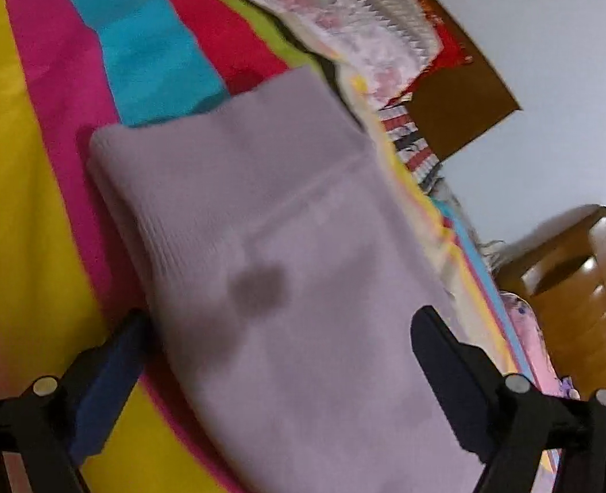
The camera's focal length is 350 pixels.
Estimate the camera's range to point (549, 159). In metres, please. Number only. 1.276
Could you estimate how far point (470, 52) is from the camera? In metres, please. Number only. 1.212
What's the depth to point (317, 229)? In metres, please. Number only. 0.167
how far away is point (53, 13) from the camera in this shot
In metres, please. Number only. 0.133
At what distance from the camera does point (475, 216) appear? In metres, please. Number only. 1.540
what is distance of point (143, 63) to the camera
In metres, please. Number only. 0.155
